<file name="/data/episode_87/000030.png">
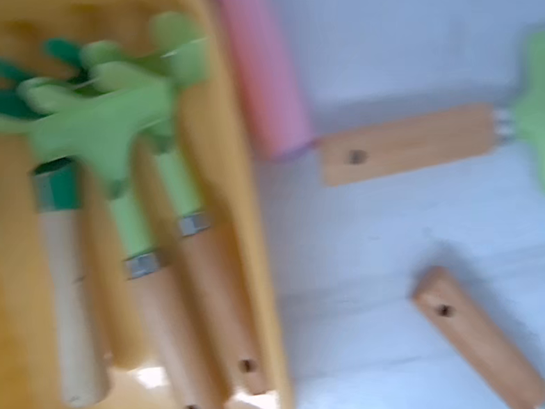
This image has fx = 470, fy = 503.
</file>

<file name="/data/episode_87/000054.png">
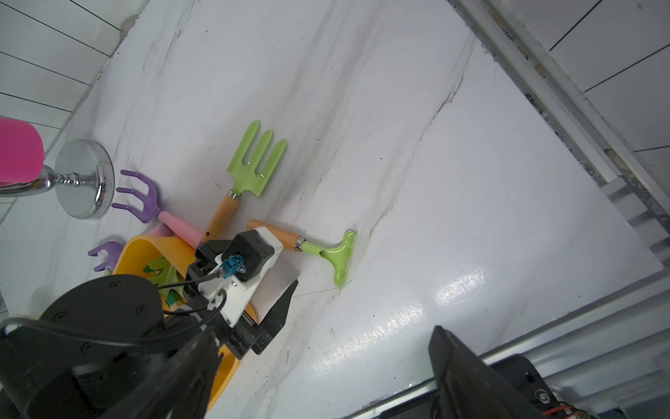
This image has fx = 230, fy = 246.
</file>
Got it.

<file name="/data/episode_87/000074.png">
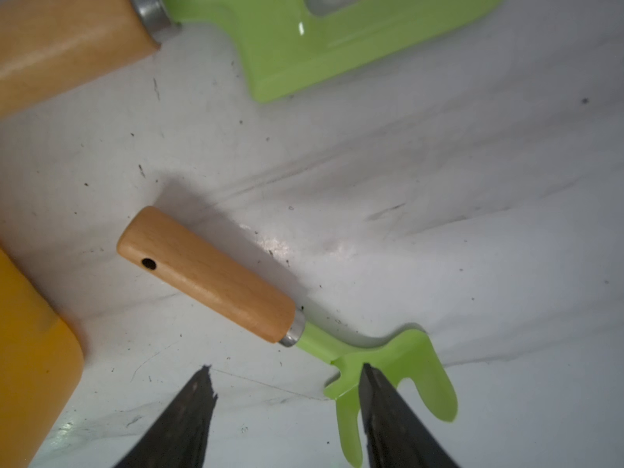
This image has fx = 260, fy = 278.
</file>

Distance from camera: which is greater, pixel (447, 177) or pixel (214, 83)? Pixel (447, 177).
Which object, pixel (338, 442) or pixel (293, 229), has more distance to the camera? Pixel (338, 442).
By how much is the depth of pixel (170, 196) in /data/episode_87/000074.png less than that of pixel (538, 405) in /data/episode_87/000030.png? 93 millimeters.
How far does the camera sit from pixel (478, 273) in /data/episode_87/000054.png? 276 millimeters.
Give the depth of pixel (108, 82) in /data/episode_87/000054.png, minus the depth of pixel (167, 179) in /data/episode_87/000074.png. 342 millimeters.
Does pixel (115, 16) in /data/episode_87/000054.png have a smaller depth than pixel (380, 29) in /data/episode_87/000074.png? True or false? False.
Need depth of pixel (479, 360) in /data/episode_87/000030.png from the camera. 203 millimeters.
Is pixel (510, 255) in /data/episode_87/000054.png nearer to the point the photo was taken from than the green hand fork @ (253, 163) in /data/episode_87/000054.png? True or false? True.
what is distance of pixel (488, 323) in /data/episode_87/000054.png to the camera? 275 millimeters.
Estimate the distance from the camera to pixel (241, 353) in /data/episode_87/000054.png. 245 millimeters.
